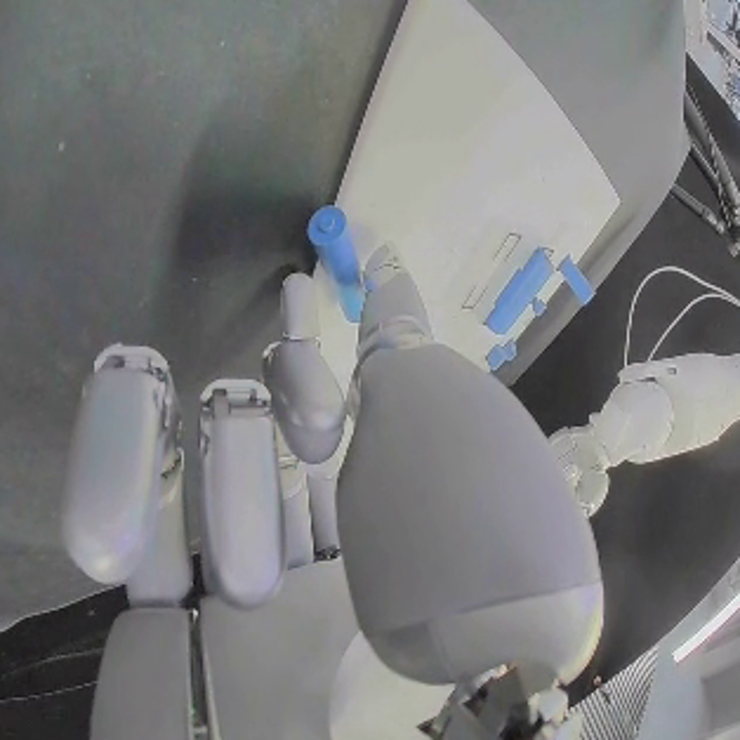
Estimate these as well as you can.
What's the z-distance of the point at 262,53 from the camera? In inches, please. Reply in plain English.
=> I'd estimate 2.5 inches.
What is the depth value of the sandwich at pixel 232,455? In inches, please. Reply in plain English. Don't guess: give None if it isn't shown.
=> None
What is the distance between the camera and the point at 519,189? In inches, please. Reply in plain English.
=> About 6.6 inches.
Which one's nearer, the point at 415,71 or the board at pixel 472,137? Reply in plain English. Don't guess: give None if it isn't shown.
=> The point at 415,71 is nearer the lens.
